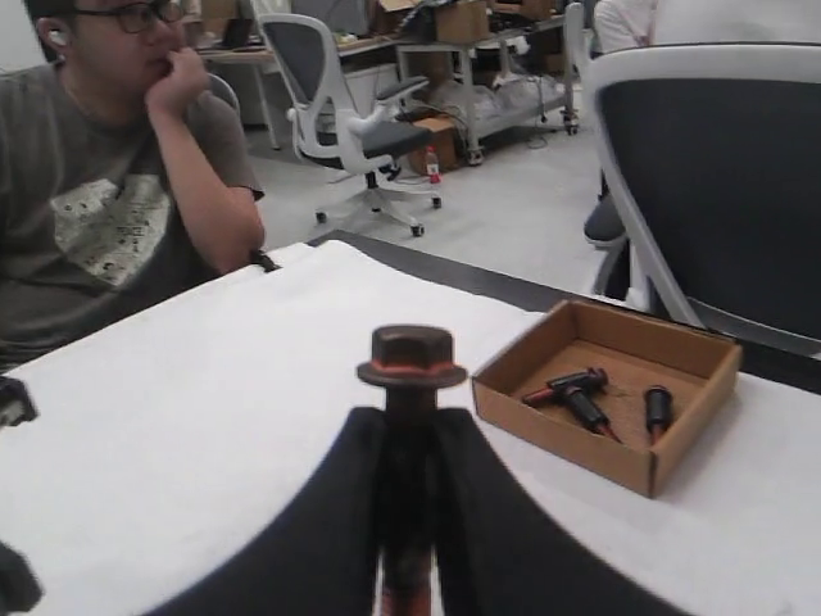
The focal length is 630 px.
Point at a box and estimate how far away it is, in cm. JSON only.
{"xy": [643, 352], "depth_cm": 56.7}
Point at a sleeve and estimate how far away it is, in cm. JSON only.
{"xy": [218, 127], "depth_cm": 92.4}
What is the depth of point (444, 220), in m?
2.969
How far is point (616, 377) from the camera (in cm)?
54.5
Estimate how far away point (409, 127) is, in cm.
286.8
